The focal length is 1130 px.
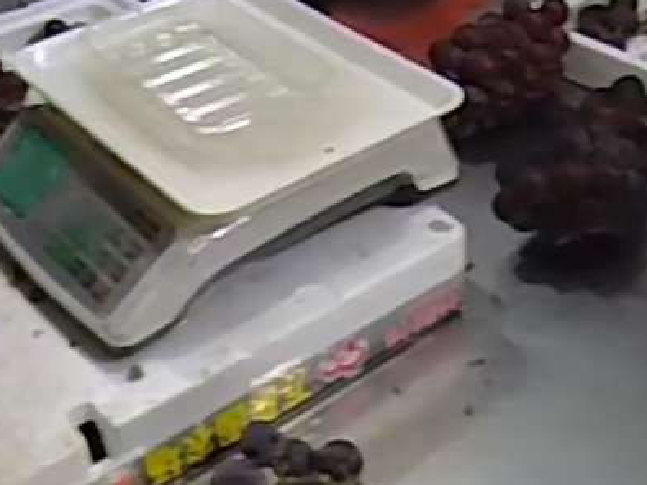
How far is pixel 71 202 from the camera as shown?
761mm

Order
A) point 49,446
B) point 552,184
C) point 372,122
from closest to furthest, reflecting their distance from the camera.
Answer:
point 49,446 → point 372,122 → point 552,184

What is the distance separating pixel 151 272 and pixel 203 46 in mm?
222

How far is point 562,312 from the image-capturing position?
0.850m

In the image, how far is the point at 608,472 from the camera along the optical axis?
73.7 cm

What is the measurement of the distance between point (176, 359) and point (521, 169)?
0.312 m

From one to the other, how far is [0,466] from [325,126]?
11.23 inches

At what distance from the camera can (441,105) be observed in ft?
2.481

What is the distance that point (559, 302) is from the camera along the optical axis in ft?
2.813

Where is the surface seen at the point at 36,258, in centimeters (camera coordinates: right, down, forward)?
(-19.1, 1.0, 76.1)

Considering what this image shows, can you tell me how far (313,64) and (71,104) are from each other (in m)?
0.174

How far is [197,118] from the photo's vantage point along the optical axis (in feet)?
2.461

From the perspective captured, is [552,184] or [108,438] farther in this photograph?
[552,184]

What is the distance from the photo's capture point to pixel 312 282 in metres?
0.765

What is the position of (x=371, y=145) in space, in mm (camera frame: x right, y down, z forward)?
(31, -63, 731)

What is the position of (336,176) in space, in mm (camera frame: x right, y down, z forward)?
(8, -43, 726)

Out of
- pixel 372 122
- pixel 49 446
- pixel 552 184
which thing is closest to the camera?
pixel 49 446

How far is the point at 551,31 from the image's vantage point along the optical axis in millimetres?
1034

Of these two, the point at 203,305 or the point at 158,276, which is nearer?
the point at 158,276

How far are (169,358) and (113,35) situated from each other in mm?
280

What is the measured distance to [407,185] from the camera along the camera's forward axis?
80.3cm

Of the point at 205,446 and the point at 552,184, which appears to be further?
the point at 552,184

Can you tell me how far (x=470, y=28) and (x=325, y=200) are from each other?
0.347 m
